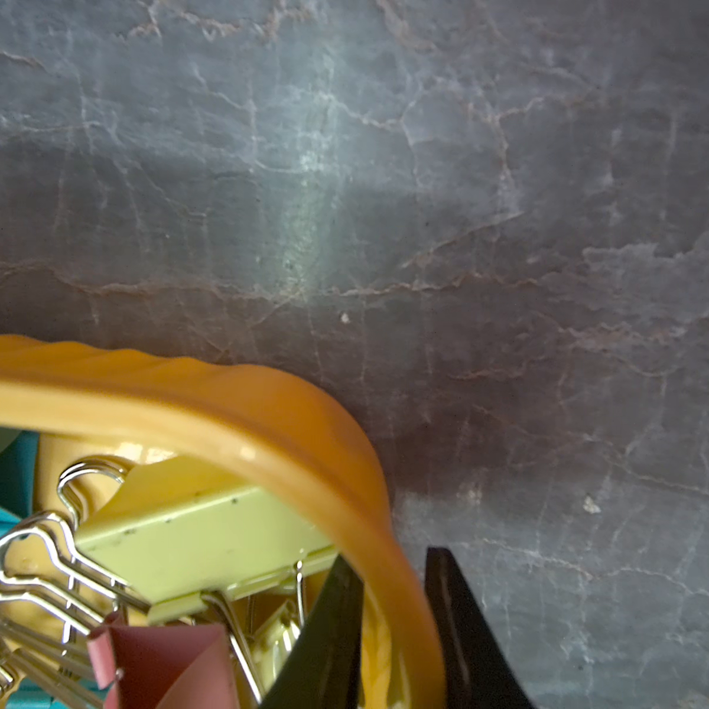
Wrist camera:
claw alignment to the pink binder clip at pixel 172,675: left 5.1 centimetres; down 1.8 centimetres
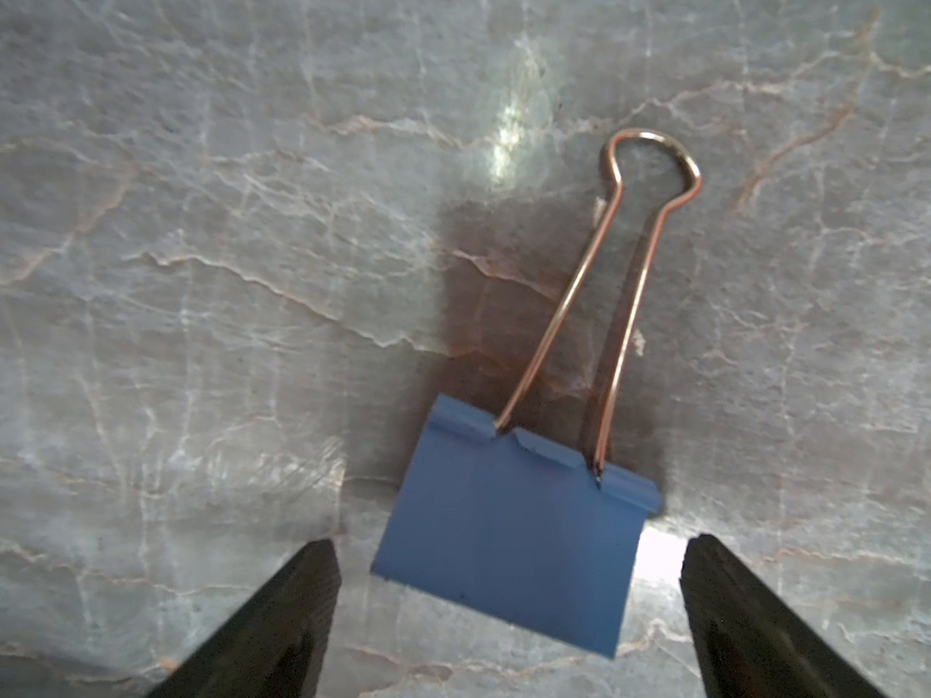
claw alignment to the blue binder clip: right 0.0 centimetres; up 1.4 centimetres
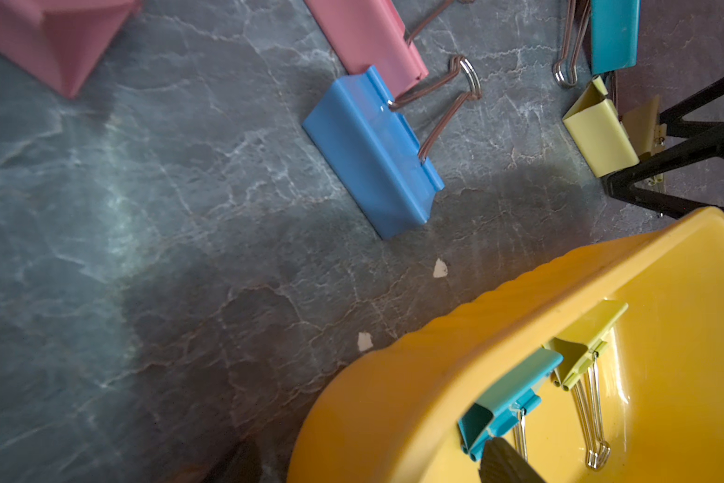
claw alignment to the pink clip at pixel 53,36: left 6.8 centimetres; up 10.1 centimetres
